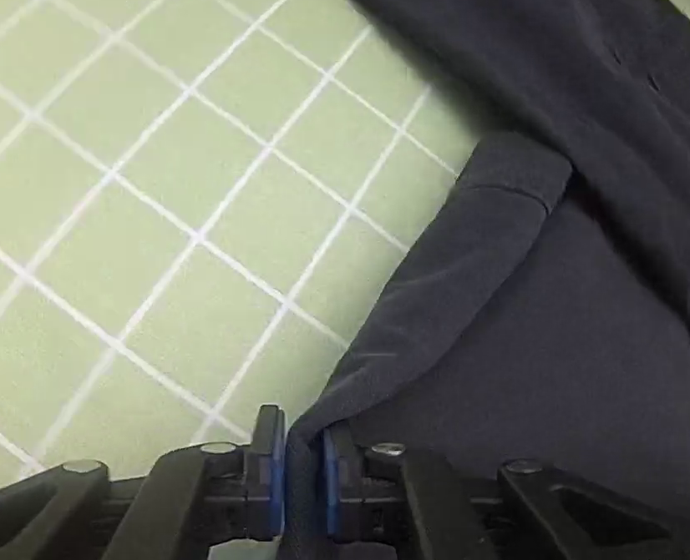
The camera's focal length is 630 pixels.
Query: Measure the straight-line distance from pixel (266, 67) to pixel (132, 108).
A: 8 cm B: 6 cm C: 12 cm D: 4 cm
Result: B: 6 cm
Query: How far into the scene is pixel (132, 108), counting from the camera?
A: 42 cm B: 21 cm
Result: B: 21 cm
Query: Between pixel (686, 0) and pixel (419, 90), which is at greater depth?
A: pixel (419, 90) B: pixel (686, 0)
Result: B: pixel (686, 0)
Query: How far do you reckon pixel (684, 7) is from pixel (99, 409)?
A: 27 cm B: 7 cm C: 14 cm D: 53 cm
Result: D: 53 cm
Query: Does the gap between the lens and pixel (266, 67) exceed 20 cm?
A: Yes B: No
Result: A: Yes
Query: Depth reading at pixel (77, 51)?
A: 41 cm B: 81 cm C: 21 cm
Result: C: 21 cm
